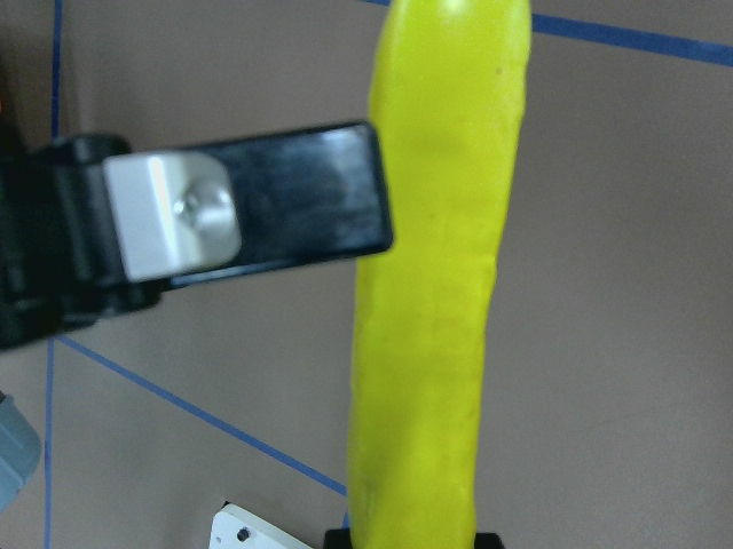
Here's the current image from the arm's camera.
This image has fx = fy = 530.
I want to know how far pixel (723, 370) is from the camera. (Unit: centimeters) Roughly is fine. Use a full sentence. The range from the camera to pixel (723, 370) is 32 centimetres.
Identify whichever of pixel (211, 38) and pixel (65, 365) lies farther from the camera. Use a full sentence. Given pixel (211, 38) and pixel (65, 365), the farther one from the lens is pixel (65, 365).
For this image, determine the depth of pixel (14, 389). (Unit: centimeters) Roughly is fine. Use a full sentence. In camera coordinates, pixel (14, 389) has a depth of 65 centimetres.
